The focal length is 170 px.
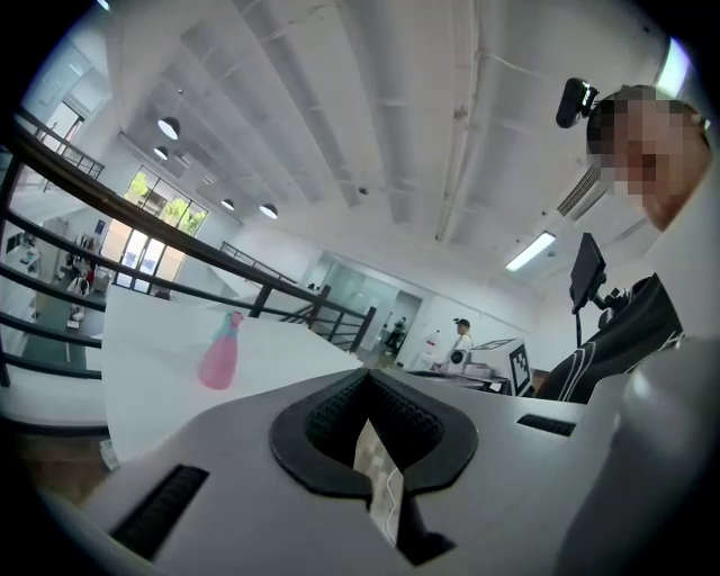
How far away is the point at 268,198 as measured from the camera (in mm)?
5979

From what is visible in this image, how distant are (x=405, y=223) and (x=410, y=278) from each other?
5.569ft

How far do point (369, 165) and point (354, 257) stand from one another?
244.0 cm

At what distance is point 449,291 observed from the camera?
4.113 m

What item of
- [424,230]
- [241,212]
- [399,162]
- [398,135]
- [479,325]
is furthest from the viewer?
[241,212]

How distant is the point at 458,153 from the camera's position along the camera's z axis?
191.2 cm

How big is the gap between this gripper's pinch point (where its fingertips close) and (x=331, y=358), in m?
1.024

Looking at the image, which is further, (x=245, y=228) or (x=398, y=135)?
(x=245, y=228)

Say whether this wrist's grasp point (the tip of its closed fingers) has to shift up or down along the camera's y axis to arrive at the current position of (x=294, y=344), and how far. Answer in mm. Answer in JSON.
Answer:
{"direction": "down", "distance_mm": 294}

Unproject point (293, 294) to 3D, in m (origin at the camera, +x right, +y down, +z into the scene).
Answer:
(-0.634, 0.062, 1.474)

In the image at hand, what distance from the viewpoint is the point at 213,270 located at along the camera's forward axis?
5671 mm

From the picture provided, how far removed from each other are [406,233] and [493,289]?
284.1 cm

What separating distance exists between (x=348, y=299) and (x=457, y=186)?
517.2 cm

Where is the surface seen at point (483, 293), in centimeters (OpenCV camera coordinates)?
(312.2, 14.8, 388.8)

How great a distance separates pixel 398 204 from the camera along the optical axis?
415.0 cm

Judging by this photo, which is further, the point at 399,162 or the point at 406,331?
the point at 406,331

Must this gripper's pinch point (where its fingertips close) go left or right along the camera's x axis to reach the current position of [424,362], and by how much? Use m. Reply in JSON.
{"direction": "right", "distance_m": 1.357}

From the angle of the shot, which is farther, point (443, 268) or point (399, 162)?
point (443, 268)

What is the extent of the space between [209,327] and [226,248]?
7.701 metres

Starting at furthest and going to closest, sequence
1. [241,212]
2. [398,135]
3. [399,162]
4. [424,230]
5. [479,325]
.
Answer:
[241,212] > [424,230] > [479,325] > [399,162] > [398,135]

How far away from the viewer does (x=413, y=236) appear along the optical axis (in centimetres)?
463.6

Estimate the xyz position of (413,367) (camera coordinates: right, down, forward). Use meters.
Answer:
(1.147, 1.826, 3.581)

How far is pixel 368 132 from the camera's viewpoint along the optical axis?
8.261ft

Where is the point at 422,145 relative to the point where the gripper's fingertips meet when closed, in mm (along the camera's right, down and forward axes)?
(1007, -2483, 2214)

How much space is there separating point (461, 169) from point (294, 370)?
10.598ft

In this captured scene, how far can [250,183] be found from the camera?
5119 mm

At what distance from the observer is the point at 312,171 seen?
4226 mm
